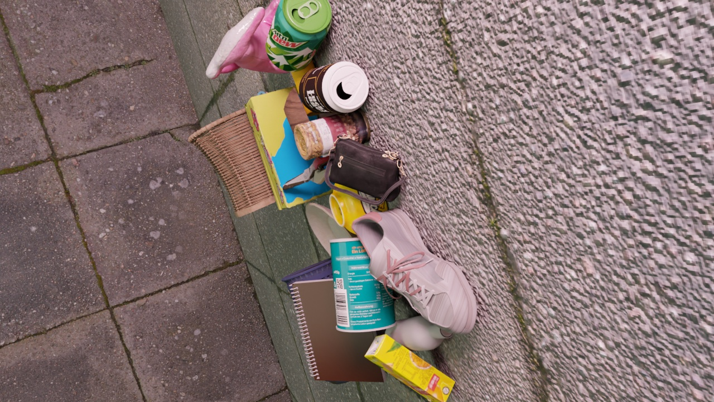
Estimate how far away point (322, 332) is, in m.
1.009
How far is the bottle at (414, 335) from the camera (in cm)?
78.9
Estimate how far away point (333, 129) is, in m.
0.872
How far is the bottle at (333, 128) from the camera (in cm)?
78.4
